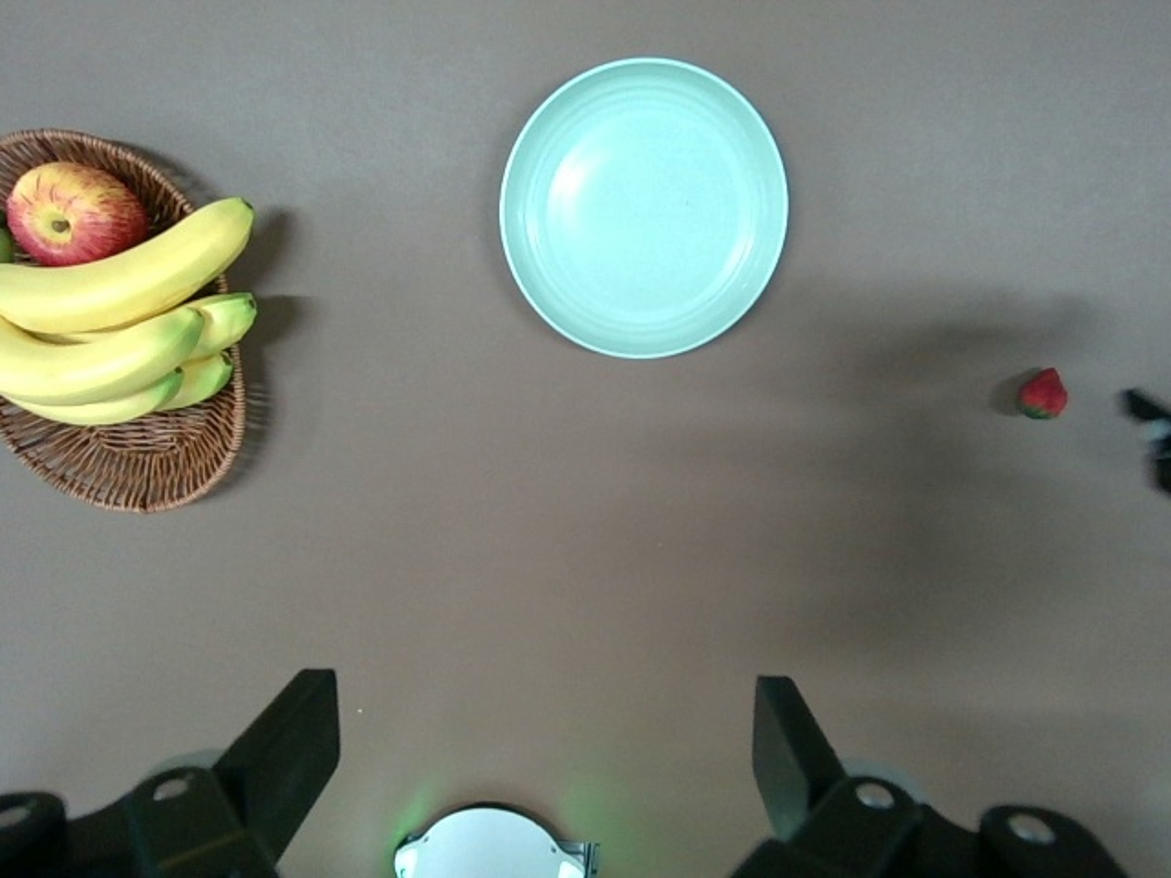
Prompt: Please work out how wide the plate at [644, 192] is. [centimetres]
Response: For the plate at [644, 192], the width is 19.8 centimetres.

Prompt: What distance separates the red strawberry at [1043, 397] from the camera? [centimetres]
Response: From where the picture was taken, the red strawberry at [1043, 397] is about 52.7 centimetres away.

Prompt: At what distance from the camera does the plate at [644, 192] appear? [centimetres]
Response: In this image, the depth of the plate at [644, 192] is roughly 50.4 centimetres.

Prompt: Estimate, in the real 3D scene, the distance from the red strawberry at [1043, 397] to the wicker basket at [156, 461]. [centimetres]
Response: The wicker basket at [156, 461] lies at a distance from the red strawberry at [1043, 397] of about 69.4 centimetres.

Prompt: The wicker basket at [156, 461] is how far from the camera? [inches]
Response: Seen from the camera, the wicker basket at [156, 461] lies at a depth of 22.4 inches.

